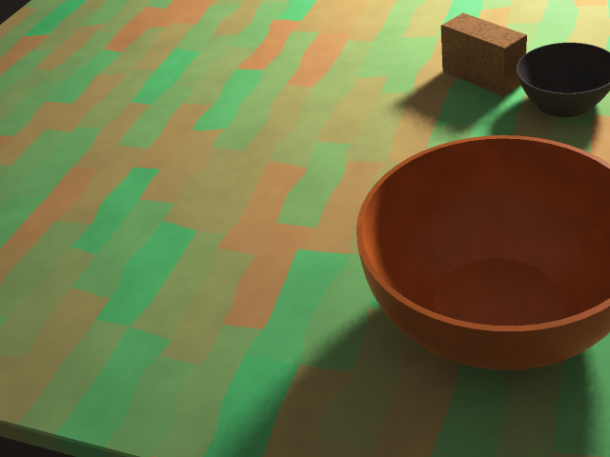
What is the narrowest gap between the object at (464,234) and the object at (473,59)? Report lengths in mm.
223
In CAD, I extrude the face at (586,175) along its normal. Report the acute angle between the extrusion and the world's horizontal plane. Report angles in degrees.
5
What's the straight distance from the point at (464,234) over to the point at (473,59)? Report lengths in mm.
294
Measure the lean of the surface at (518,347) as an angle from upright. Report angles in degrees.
5
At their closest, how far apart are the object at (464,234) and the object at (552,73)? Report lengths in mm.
166
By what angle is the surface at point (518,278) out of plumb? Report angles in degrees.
90
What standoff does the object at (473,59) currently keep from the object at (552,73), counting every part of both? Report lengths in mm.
6
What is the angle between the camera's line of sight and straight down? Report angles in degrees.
49
